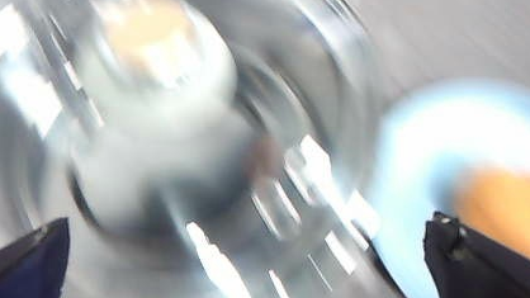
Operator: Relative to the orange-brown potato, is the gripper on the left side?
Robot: yes
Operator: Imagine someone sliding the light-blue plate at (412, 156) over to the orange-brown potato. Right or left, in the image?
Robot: right
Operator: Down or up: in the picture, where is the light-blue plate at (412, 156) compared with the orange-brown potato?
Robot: up
